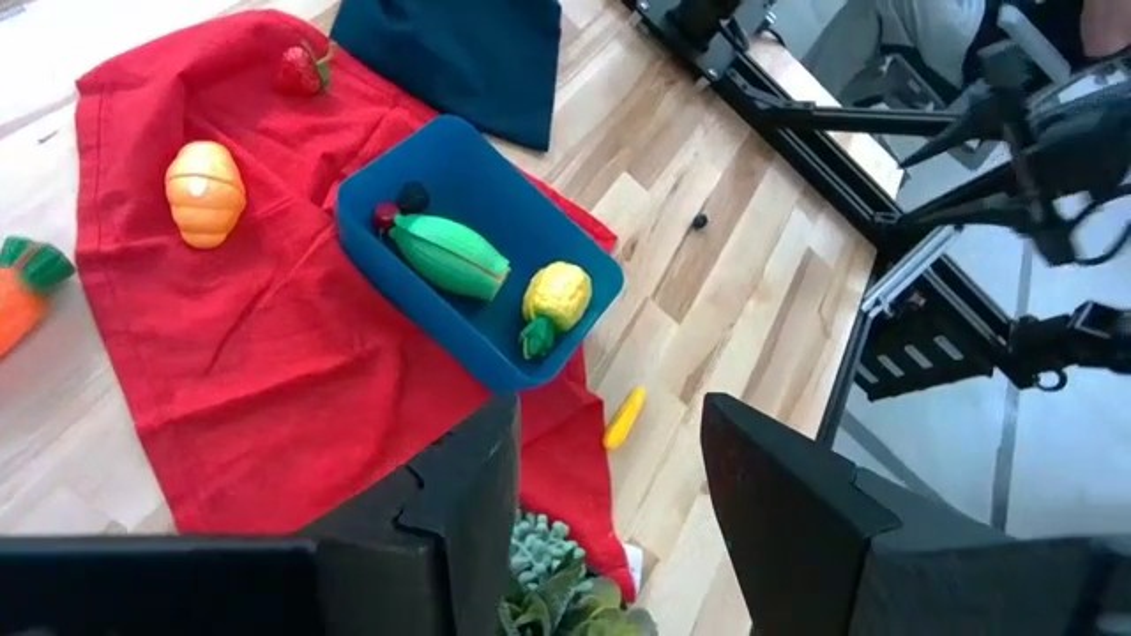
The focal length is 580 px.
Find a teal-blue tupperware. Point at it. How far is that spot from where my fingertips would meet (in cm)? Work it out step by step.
Where the fingertips would meet: pixel (622, 423), depth ≈ 11.0 cm
Teal-blue tupperware: pixel (486, 182), depth ≈ 45.2 cm
Ahead = object depth − fingertip depth = 45.2 − 11.0 = 34.2 cm
Right of the fingertips ≈ -7.5 cm
Down from the fingertips ≈ -13.0 cm
Total distance = √(ahead² + right² + down²) = √(34.2² + (-7.5)² + (-13.0)²) = 37.3 cm
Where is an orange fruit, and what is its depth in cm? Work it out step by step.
Position in the image: (205, 188)
Edge pixels: (191, 142), (220, 244)
Size in pixels = √((220 − 191)² + (244 − 142)²) = 106 px
Actual size ≈ 6.8 cm
Depth = focal length × actual size / size in pixels = 580 × 6.8 / 106 = 37.2 cm
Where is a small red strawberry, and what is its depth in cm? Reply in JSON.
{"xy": [304, 66], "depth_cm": 43.0}
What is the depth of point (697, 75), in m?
0.689
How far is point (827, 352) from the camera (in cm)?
63.0
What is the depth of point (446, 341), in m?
0.413
